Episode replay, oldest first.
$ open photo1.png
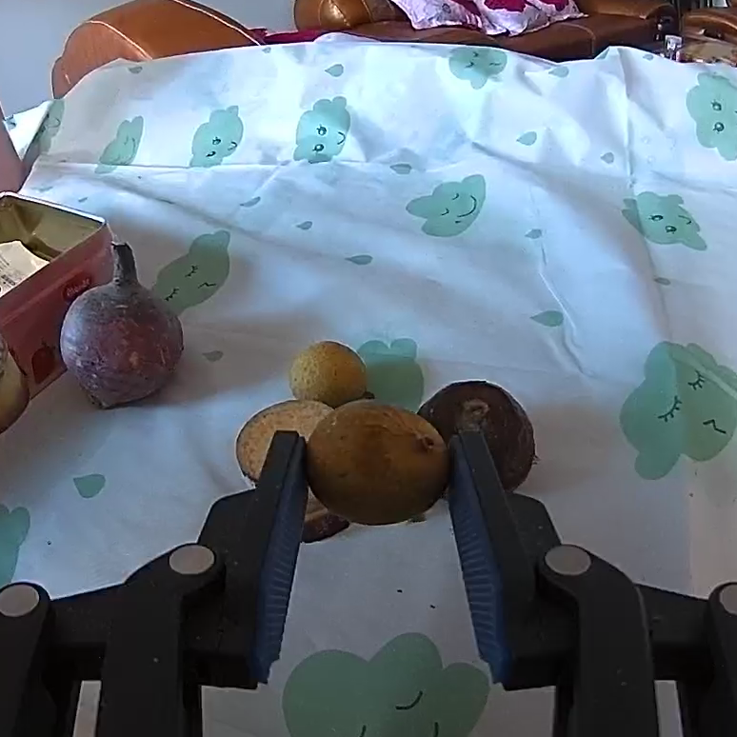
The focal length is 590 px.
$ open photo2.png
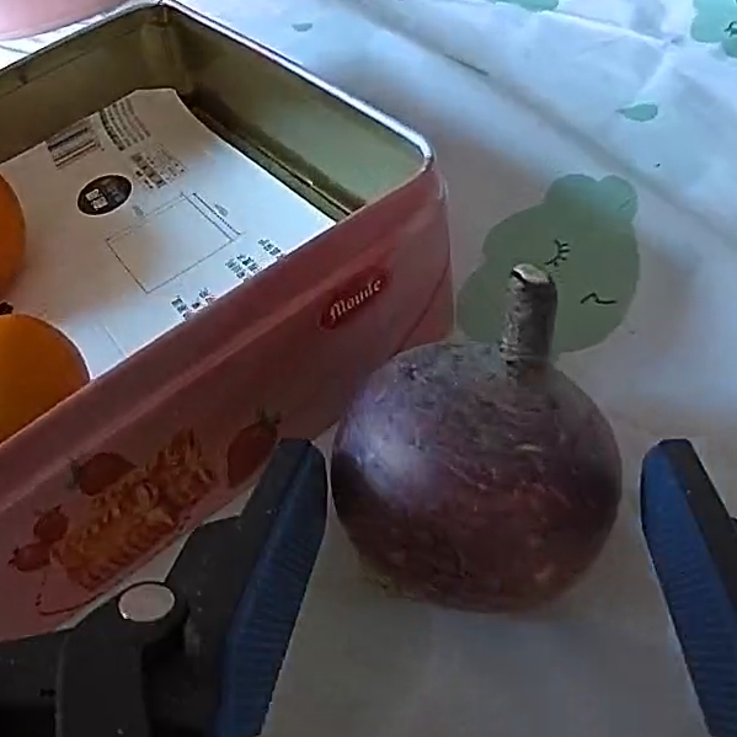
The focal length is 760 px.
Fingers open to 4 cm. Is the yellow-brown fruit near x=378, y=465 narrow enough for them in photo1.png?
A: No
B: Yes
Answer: B
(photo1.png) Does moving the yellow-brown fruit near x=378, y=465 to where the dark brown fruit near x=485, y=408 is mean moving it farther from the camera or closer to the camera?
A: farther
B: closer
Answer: A
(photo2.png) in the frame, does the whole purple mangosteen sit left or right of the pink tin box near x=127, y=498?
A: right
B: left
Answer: A
